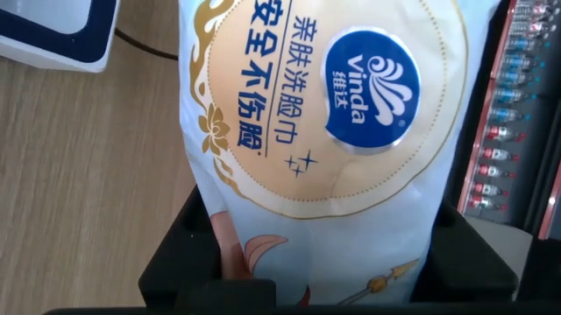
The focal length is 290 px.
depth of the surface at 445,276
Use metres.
Estimated at 0.069 m.
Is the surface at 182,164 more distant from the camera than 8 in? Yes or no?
yes
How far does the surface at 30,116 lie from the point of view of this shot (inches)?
Maybe 7.5 in.
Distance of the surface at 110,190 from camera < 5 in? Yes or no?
no
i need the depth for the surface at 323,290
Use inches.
Looks like 2.9 in.
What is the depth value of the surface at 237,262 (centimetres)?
That's 7.9 cm.
